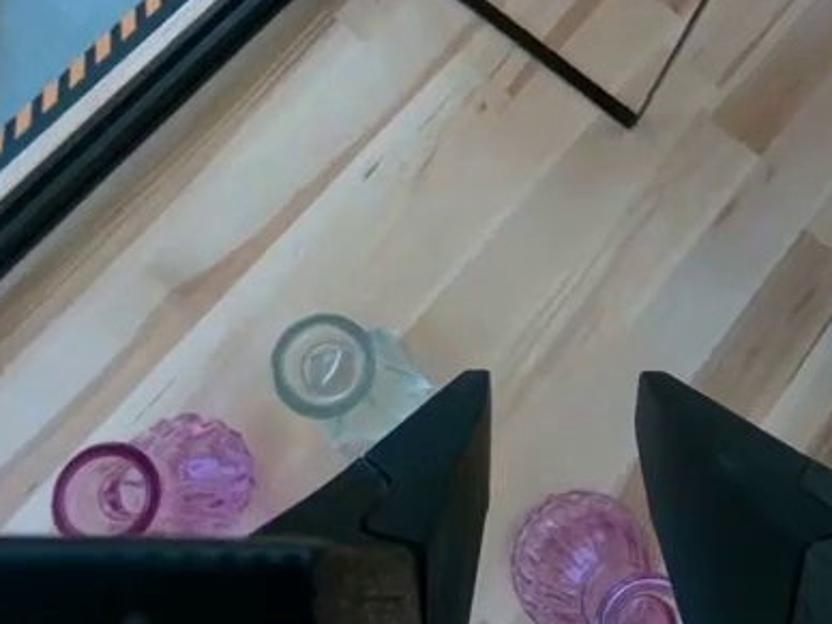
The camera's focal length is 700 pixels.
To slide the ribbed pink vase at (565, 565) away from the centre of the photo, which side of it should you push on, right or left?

left

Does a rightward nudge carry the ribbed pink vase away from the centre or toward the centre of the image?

away from the centre

